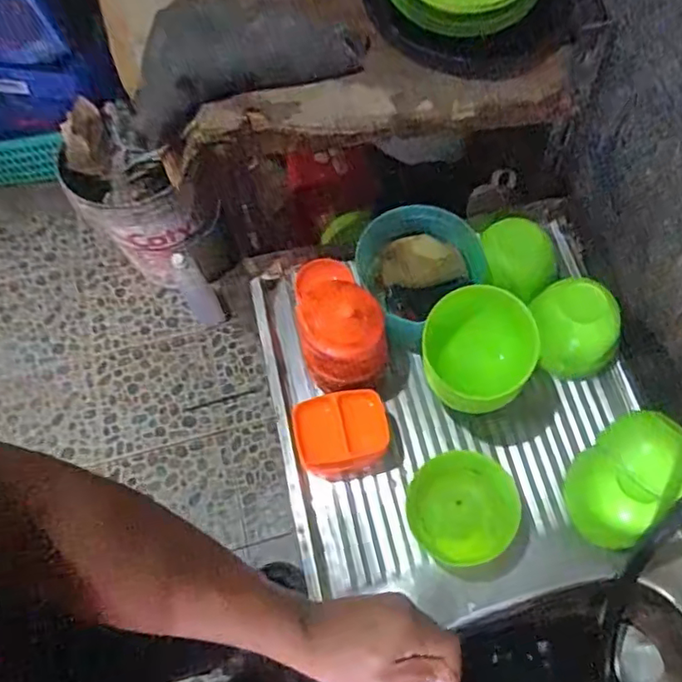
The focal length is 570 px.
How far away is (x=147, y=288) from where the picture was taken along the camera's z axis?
1660 mm

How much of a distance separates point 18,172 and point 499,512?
1.703 metres

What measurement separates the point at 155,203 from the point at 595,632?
1203mm

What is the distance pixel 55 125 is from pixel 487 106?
1.300m

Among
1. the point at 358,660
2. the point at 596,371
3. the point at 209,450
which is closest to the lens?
the point at 358,660

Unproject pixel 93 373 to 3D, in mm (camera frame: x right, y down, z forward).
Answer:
(-616, 94, 1596)

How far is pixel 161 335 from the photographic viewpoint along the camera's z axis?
1611 millimetres

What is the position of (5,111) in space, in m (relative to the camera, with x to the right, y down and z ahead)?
(-0.832, -0.572, 1.702)

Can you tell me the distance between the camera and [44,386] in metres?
1.608

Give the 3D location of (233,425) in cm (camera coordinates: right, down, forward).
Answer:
(-25.5, 21.8, 147.1)

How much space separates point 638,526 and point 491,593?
16.5cm

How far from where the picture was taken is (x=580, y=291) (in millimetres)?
597

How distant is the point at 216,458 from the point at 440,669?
1.072 metres

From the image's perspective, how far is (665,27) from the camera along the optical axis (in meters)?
0.489

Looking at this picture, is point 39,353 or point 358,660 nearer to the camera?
point 358,660

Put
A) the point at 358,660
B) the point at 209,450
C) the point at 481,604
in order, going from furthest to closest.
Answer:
the point at 209,450 → the point at 481,604 → the point at 358,660

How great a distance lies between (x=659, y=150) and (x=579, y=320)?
7.16 inches

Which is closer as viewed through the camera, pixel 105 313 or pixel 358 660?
pixel 358 660

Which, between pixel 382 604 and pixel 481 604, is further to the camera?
pixel 481 604

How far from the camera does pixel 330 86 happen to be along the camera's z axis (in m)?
0.593

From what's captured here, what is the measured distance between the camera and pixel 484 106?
601mm

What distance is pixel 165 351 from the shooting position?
5.221ft

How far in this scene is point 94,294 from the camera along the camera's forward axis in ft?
5.548
